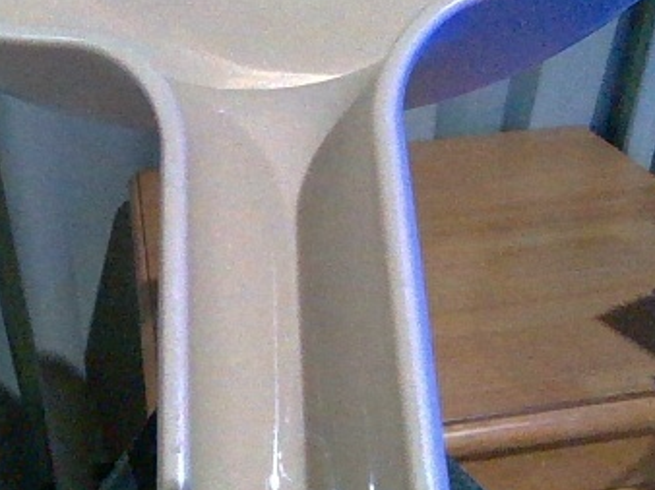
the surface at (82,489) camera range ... 876 mm
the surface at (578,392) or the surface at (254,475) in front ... the surface at (254,475)
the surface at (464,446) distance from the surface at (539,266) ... 202 mm
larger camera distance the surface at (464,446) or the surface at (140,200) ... the surface at (140,200)
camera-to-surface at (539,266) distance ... 638 mm
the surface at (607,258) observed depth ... 651 mm
